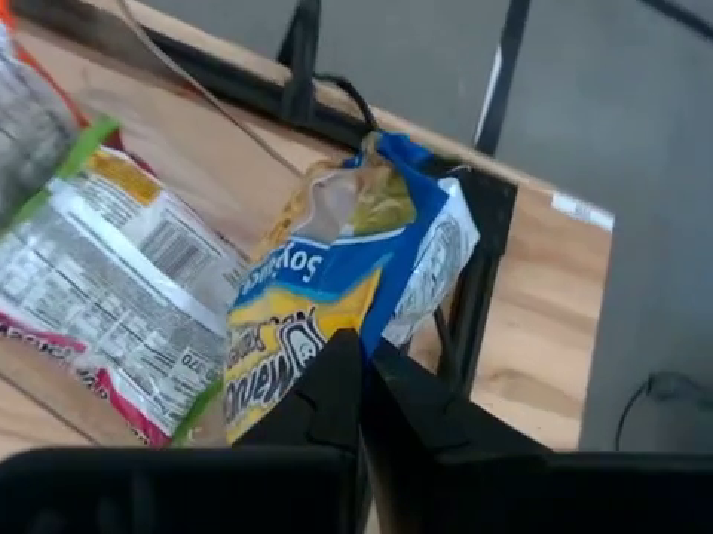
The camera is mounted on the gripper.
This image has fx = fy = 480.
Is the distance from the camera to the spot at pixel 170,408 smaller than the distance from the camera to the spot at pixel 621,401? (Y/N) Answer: Y
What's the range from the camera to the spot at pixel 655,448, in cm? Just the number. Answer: 150.4
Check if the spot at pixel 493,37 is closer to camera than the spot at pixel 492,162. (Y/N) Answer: N
